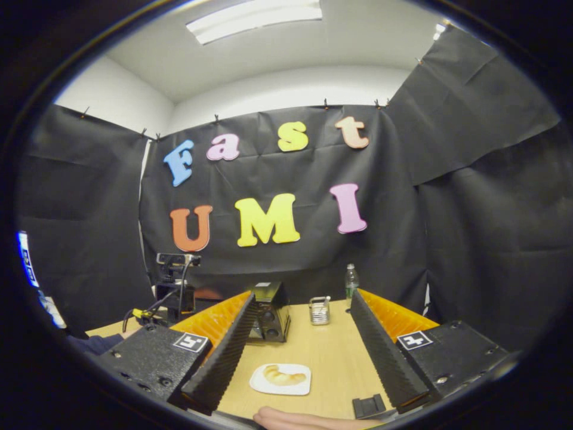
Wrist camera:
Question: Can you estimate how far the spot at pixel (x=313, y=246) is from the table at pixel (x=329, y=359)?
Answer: 69.6 cm

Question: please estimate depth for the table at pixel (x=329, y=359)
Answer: 37.2 cm

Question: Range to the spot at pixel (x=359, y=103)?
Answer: 119.3 cm

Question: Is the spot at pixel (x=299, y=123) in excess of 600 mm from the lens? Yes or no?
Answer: yes

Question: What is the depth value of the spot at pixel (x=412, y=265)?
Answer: 86.2 cm

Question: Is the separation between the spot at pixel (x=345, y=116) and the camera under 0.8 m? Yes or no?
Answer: no

